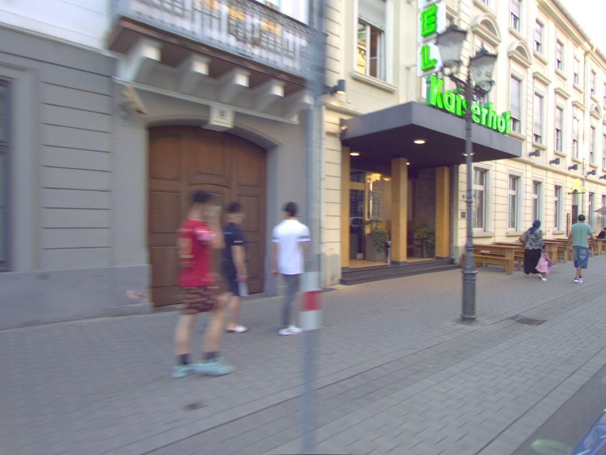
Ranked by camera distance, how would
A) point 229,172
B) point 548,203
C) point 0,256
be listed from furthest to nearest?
point 548,203 > point 229,172 > point 0,256

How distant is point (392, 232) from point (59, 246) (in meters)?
8.06

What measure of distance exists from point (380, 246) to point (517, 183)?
8343 mm

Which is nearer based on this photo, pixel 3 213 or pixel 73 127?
pixel 3 213

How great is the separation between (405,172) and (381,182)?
1.20 meters

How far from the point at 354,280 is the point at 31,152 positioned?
6.48 meters

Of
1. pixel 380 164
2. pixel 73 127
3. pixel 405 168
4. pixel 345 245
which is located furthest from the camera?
pixel 405 168

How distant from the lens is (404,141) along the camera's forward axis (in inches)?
368

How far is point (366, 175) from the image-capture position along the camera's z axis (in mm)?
11663

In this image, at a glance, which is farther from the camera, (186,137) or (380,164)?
(380,164)

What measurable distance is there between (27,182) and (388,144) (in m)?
7.55

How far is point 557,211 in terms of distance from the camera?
18.9m

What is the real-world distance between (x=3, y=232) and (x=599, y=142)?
2880cm

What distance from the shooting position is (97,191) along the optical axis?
18.8 feet

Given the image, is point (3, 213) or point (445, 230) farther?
point (445, 230)

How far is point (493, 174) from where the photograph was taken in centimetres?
1365

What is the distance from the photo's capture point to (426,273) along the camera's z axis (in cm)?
1052

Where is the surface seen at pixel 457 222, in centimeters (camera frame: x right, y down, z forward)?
(508, -16, 1222)

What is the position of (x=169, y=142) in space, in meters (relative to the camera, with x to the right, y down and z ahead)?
(-2.41, -1.48, 6.85)

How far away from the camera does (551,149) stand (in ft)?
57.8

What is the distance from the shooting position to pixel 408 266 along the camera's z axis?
10740mm

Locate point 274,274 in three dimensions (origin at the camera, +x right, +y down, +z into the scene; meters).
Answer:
(-0.40, 0.65, 5.41)

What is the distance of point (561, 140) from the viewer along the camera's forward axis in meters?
19.2
